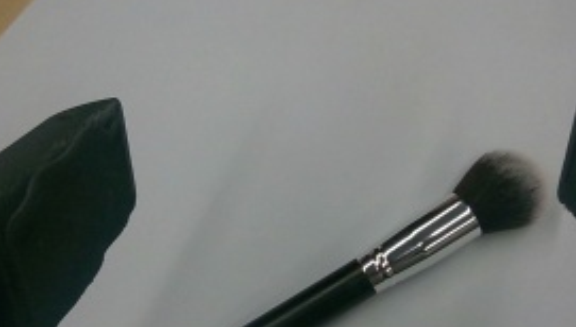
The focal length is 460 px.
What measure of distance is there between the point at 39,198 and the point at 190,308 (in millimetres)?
170

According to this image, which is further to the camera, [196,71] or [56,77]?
[56,77]

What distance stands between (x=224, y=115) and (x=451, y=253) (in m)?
0.145

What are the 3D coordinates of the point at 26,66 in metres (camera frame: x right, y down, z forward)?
(-0.187, -0.070, 0.337)

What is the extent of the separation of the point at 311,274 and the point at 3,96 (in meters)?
0.257

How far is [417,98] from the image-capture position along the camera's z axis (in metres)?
0.241

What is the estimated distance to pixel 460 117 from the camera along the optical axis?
23.0 cm

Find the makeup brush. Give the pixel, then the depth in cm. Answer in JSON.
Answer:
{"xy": [373, 268], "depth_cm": 19.2}

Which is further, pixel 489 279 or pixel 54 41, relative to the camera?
pixel 54 41

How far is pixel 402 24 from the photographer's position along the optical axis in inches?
10.50

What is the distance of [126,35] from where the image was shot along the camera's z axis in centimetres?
32.6

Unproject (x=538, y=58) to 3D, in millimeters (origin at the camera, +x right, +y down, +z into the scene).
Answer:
(133, -56, 233)

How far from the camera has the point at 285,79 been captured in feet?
0.887

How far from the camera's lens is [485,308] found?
18.7 cm

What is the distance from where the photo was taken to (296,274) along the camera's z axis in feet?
0.707

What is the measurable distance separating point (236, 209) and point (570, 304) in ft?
0.505

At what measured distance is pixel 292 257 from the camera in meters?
0.220

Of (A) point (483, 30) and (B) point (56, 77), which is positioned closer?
(A) point (483, 30)
